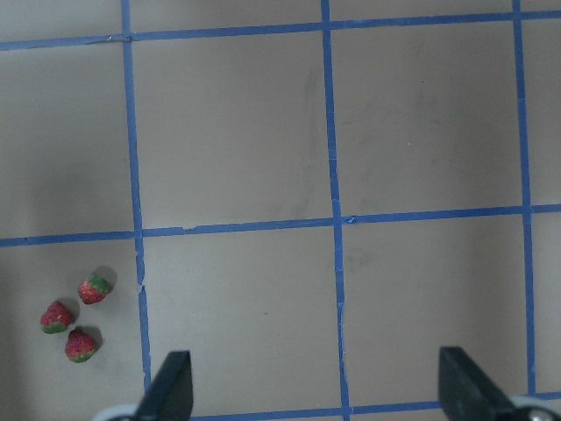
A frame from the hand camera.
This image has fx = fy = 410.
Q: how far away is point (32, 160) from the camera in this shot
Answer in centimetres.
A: It's 49.3 centimetres away.
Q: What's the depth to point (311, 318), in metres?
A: 0.503 metres or so.
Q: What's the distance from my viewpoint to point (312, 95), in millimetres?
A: 497 millimetres or so.
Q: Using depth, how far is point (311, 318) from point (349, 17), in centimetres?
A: Looks like 37.2 centimetres.
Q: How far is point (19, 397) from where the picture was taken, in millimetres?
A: Around 499 millimetres.
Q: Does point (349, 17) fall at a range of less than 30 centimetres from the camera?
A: No.
